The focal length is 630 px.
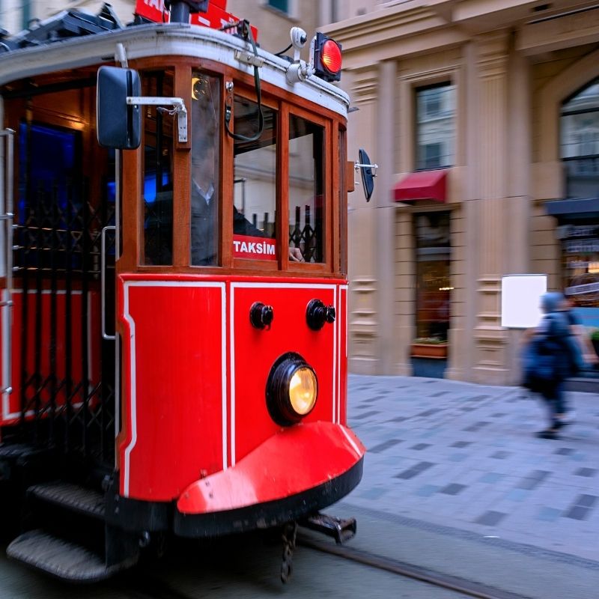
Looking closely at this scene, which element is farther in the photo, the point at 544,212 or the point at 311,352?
the point at 544,212

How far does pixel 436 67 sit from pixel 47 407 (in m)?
9.89

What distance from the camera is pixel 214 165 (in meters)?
3.39

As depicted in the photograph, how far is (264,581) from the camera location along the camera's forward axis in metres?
3.80

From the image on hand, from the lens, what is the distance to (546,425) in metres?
7.74

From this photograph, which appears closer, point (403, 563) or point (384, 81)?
point (403, 563)

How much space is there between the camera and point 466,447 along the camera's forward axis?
22.6 feet

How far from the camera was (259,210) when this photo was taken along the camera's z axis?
372cm

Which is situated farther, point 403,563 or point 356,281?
point 356,281

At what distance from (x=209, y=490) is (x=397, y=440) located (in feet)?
14.3

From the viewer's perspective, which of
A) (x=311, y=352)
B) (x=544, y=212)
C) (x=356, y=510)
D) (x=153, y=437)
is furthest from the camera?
(x=544, y=212)

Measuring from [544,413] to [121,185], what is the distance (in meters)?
6.88

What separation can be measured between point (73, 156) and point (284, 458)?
261 centimetres

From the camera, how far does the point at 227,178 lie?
11.2 feet

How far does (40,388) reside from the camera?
4.07 m

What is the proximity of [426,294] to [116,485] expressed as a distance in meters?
9.24

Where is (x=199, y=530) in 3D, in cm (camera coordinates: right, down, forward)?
(-49, 113, 311)

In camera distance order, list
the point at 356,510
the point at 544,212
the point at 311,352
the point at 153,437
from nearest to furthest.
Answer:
the point at 153,437 → the point at 311,352 → the point at 356,510 → the point at 544,212

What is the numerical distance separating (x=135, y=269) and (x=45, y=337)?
1310 mm

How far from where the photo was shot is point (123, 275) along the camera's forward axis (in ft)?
10.7

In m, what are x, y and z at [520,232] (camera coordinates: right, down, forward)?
(3.65, -1.11, 10.48)

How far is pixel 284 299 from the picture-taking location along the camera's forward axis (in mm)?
3709

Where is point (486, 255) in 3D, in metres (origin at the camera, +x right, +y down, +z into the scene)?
(3.14, -0.74, 10.66)
